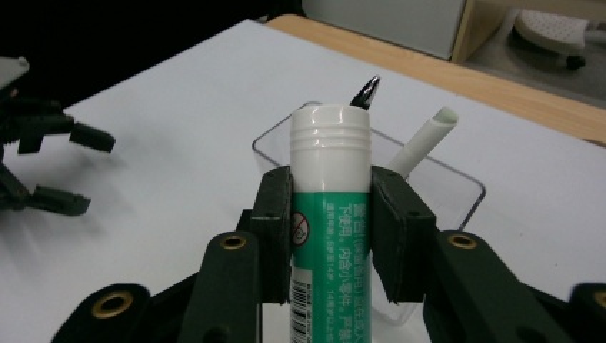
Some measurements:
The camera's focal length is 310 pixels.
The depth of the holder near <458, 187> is 27.2 centimetres.
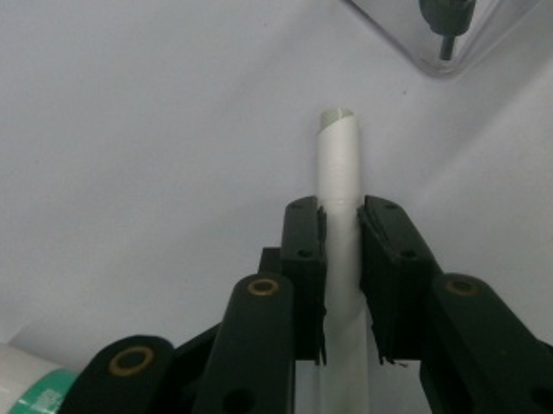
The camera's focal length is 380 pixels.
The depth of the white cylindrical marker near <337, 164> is 9.4 centimetres.
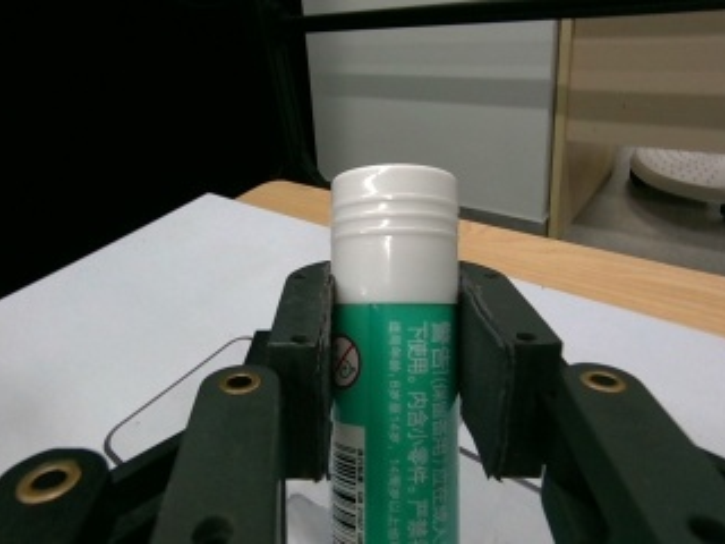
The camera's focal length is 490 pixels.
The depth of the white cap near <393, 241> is 9.4 centimetres.
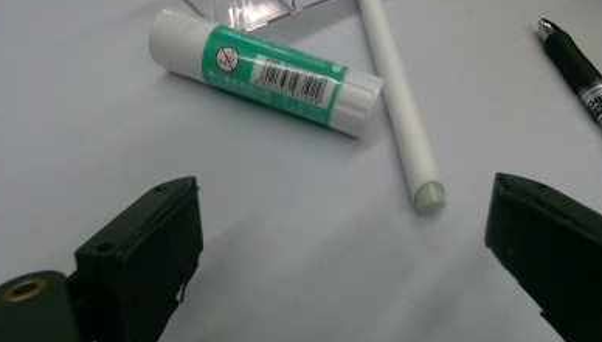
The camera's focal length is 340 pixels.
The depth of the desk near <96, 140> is 13.4 centimetres.
